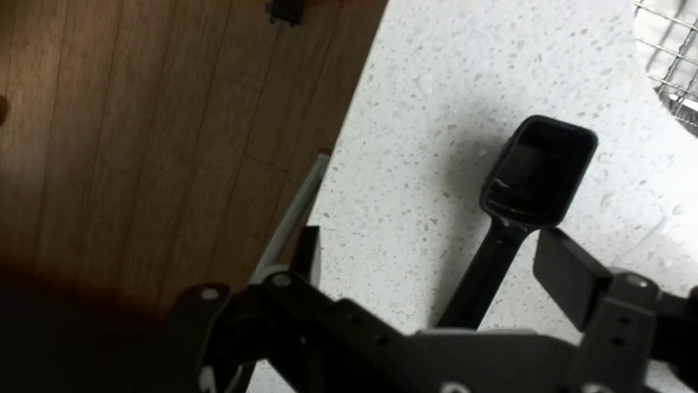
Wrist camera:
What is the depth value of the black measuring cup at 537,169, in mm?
~214 millimeters
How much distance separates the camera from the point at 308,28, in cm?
~110 centimeters
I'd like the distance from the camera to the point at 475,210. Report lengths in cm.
~23 centimeters
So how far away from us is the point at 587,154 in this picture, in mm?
~192 millimeters
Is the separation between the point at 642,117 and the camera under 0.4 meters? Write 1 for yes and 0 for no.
1
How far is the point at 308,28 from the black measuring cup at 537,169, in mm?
~1012 millimeters
